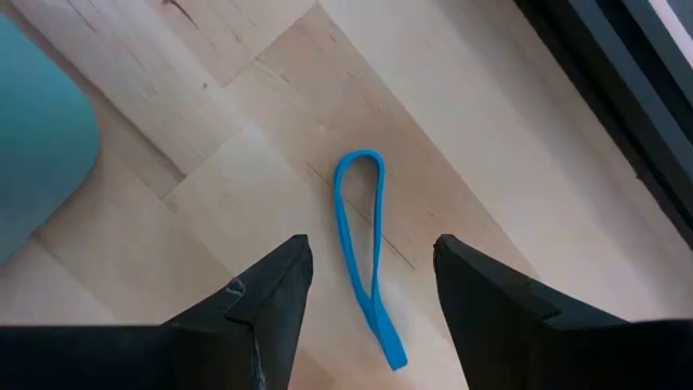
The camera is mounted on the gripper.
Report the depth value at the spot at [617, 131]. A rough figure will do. 13 cm
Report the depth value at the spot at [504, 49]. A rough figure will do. 12 cm
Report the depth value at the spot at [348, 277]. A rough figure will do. 13 cm
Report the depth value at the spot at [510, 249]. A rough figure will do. 13 cm
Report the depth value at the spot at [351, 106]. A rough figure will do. 12 cm
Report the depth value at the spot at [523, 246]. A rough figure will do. 13 cm
